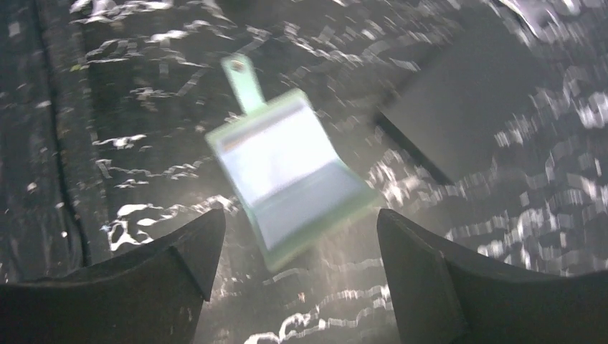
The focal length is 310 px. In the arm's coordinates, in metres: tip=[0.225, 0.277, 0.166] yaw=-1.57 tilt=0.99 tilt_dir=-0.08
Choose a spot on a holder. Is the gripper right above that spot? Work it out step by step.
Holder: pixel (287, 180)
Going straight down, the gripper lands at: (278, 211)
Error right in the image ≈ 0.009 m
Error up in the image ≈ 0.028 m
Image right, in the arm's axes = (cos(yaw), sin(yaw)) = (cos(-1.57), sin(-1.57)) = (0.001, -1.000)
Image up, in the arm's axes = (-sin(yaw), cos(yaw)) = (1.000, 0.001)
Move = error right × image right + error up × image up = 0.009 × (0.001, -1.000) + 0.028 × (1.000, 0.001) = (0.028, -0.009) m
New position = tip + move = (0.225, 0.277) + (0.028, -0.009) = (0.253, 0.268) m
Length of the move = √(0.028² + (-0.009)²) = 0.029 m
Lined up (within 0.02 m)? 0.029 ≥ 0.02, so no
